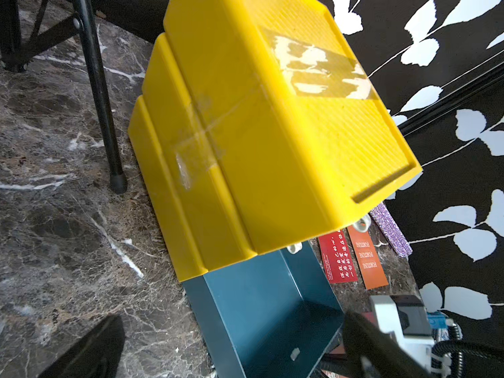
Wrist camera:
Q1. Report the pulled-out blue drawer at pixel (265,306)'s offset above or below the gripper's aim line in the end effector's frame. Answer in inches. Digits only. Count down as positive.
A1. 7.7

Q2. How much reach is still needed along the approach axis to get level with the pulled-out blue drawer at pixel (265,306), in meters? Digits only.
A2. 0.161

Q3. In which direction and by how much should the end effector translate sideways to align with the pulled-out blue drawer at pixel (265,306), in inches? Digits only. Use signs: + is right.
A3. 2.1

